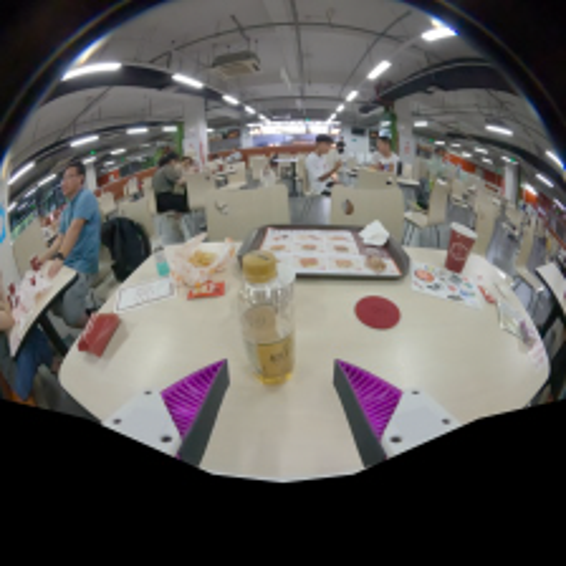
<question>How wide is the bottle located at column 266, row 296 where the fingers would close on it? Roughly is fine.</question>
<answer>5 cm</answer>
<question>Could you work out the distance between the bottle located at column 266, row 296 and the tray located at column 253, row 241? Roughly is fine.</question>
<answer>44 cm</answer>
